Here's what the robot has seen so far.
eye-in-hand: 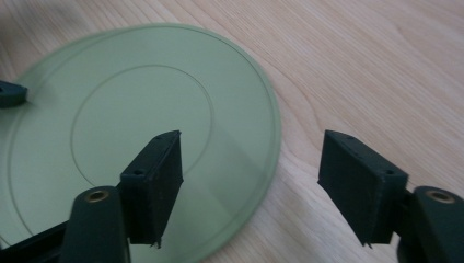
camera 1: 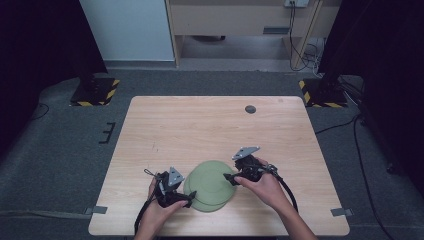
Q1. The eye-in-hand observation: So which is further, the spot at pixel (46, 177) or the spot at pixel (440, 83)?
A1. the spot at pixel (440, 83)

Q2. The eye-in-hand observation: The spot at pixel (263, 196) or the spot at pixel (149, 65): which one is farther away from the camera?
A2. the spot at pixel (149, 65)

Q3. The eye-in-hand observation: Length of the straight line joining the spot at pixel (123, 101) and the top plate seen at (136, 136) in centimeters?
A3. approximately 2.8 cm

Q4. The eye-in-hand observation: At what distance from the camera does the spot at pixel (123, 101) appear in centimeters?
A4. approximately 15.3 cm

